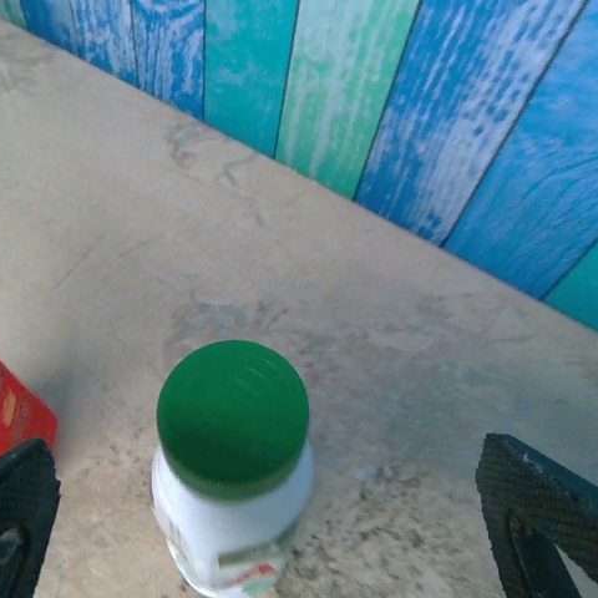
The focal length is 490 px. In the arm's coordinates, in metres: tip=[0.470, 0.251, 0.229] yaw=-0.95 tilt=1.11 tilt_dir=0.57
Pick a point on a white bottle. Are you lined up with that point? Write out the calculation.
White bottle: at (234, 542)
Where the gripper would land if lowered straight down: (248, 526)
Gap right in the image ~ -0.004 m
Gap up in the image ~ -0.002 m
Image right, in the arm's axes = (cos(yaw), sin(yaw)) = (cos(-0.95), sin(-0.95)) = (0.582, -0.813)
Image up, in the arm's axes = (-sin(yaw), cos(yaw)) = (0.813, 0.582)
Move = gap right * image right + gap up * image up = -0.004 * (0.582, -0.813) + (-0.002) * (0.813, 0.582) = (-0.004, 0.002) m
New position = tip + move = (0.470, 0.251) + (-0.004, 0.002) = (0.466, 0.253) m
Length of the move = sqrt((-0.004)**2 + 0.002**2) = 0.004 m
Lined up (within 0.02 m)? 0.004 < 0.02, so yes
